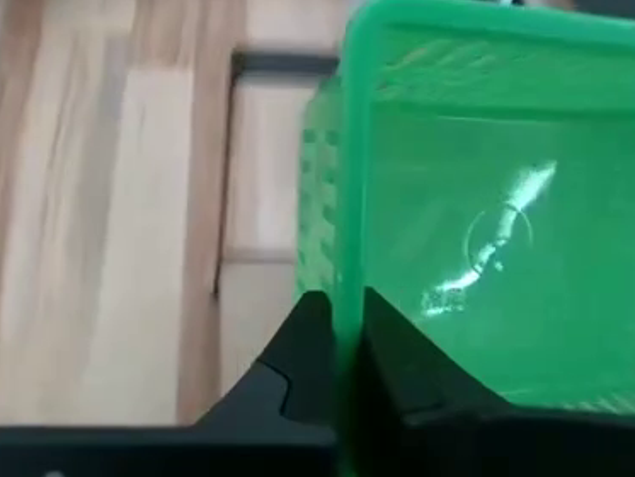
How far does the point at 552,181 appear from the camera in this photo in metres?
0.183

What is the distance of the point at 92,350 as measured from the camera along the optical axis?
10.87 inches

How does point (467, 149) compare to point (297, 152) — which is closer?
point (467, 149)

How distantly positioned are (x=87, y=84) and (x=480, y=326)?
11.26 inches

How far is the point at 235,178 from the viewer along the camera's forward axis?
0.332 meters

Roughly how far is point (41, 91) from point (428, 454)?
352mm

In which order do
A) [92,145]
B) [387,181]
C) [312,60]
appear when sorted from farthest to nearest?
[312,60] > [92,145] > [387,181]

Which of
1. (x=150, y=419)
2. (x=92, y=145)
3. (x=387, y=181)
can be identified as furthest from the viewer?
(x=92, y=145)

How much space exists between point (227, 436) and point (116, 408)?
26.1cm

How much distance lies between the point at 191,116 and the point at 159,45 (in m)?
0.064

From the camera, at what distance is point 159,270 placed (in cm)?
30.0

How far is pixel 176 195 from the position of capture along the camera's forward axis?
0.320 metres

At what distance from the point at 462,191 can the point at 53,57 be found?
29.6 cm

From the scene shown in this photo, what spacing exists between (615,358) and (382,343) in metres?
0.149

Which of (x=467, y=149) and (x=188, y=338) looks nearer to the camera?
(x=467, y=149)

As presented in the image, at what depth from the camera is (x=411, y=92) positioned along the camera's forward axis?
0.499 feet

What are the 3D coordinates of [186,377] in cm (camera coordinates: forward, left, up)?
(28.0, 6.8, -7.1)

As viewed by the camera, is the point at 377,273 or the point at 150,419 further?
the point at 150,419

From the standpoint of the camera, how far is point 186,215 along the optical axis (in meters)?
0.316

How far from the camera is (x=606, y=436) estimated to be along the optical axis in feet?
0.122

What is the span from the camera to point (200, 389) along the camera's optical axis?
0.279 metres

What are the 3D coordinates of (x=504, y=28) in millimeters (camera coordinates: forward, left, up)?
(98, -33, 37)

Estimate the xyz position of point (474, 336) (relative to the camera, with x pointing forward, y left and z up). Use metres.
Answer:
(0.181, -0.049, -0.031)
